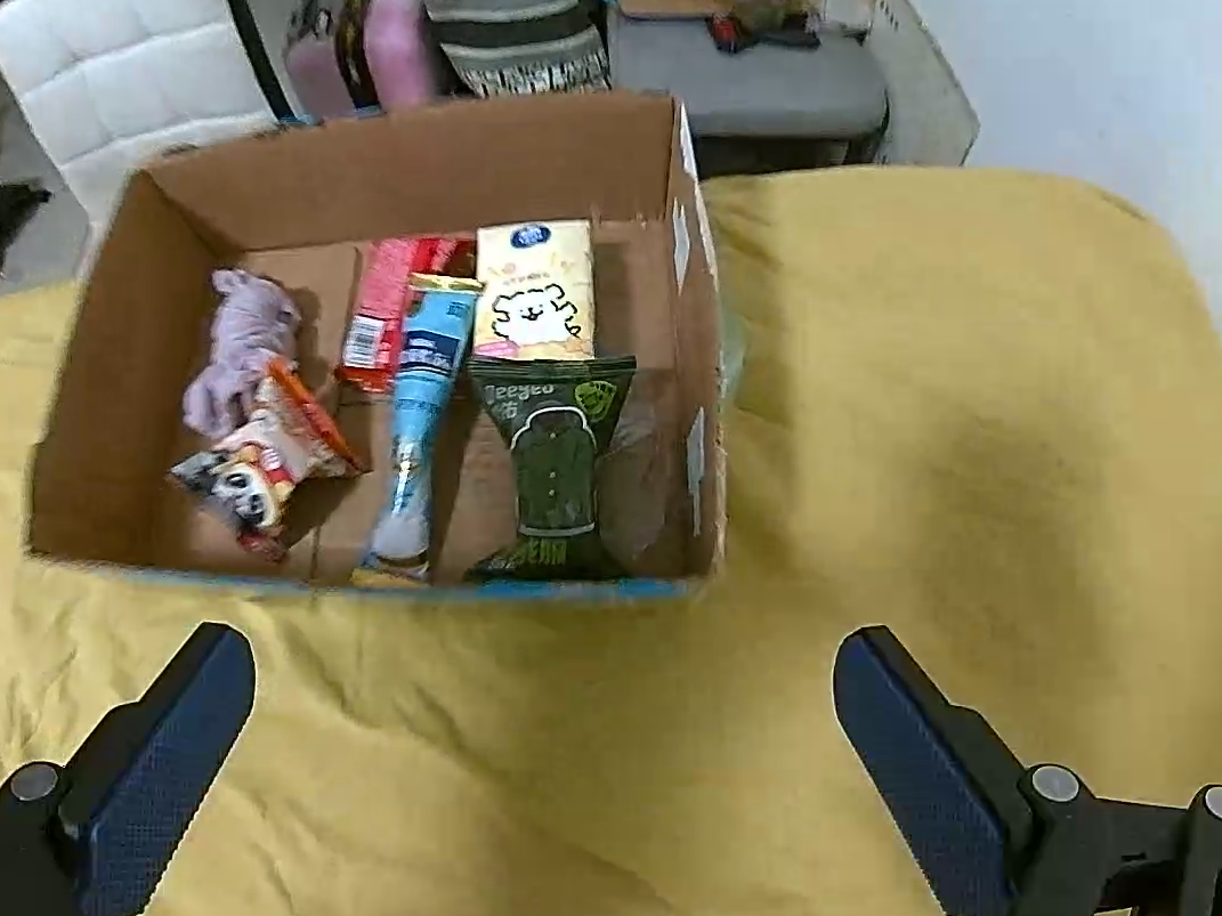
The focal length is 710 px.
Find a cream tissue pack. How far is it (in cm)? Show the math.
Location: (536, 305)
Edge pixels: (483, 290), (593, 290)
Size in the image = 593 - 483 = 110 px
Physical size: about 5.9 cm
Distance = focal length * physical size / size in the image = 710 * 5.9 / 110 = 38.1 cm
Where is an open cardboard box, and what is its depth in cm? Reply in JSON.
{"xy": [91, 339], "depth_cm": 34.8}
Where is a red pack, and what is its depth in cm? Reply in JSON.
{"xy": [385, 319], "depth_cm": 40.2}
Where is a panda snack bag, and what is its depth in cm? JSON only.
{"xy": [262, 471], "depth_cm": 35.6}
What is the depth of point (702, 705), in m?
0.325
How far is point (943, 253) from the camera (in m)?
0.399
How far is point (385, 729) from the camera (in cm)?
34.0
